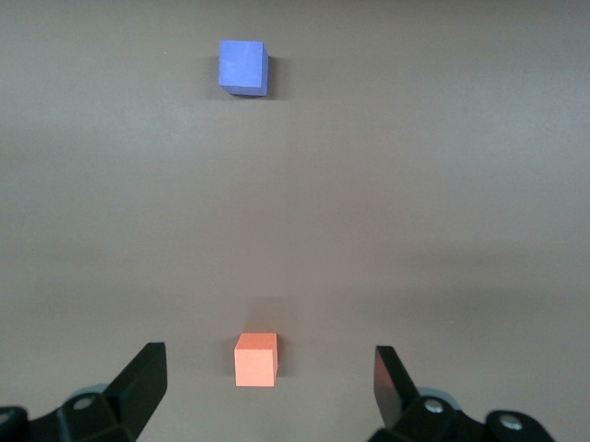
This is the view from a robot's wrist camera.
For a loop over y counting down from height-1 in top-left-origin pixel coordinates, which is reached first, the orange block at (254, 354) or the blue block at (242, 59)?
=> The orange block.
Using the usual image convention with the origin at the top-left corner, which has a smaller row index: the blue block at (242, 59) or the orange block at (254, 354)?
=> The blue block.
